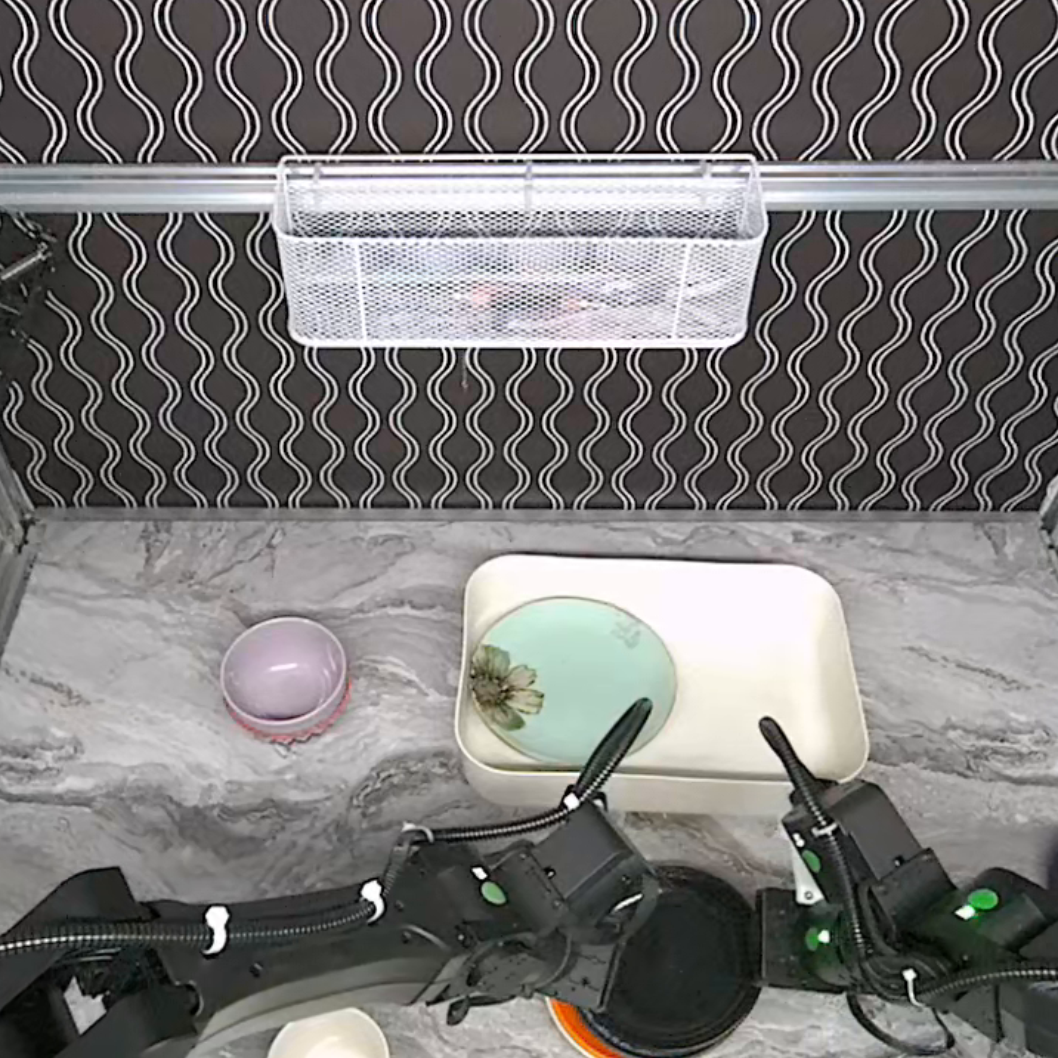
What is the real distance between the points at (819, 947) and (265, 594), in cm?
67.1
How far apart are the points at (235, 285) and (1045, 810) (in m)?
0.893
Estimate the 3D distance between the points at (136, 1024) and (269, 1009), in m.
0.081
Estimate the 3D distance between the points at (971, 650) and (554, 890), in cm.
65.1
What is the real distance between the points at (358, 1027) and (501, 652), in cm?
40.5
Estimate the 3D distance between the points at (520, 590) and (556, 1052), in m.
0.434
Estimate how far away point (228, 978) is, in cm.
48.7
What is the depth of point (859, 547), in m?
1.205
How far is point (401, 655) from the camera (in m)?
1.112
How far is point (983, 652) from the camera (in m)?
1.114
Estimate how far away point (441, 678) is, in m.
1.088
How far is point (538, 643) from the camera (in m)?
1.089
